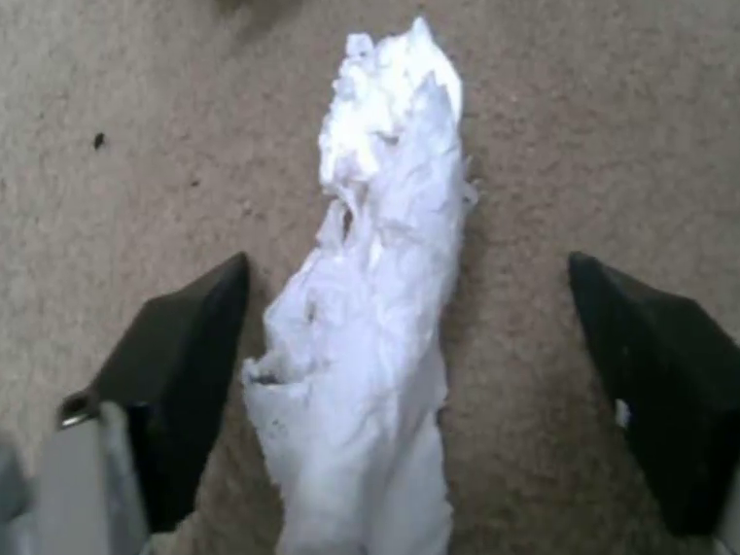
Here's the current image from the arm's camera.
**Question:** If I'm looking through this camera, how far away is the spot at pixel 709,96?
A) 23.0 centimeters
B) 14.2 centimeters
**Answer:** B)

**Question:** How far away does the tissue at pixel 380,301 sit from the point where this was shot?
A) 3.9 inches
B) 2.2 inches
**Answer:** A)

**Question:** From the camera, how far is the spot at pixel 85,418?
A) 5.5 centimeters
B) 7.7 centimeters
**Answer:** B)

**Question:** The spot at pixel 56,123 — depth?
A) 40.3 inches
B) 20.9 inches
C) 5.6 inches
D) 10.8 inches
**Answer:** C)

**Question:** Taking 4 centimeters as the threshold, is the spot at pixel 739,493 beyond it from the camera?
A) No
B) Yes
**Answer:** B)

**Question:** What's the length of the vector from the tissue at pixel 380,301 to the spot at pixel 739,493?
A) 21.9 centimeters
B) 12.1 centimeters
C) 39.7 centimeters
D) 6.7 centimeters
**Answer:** D)

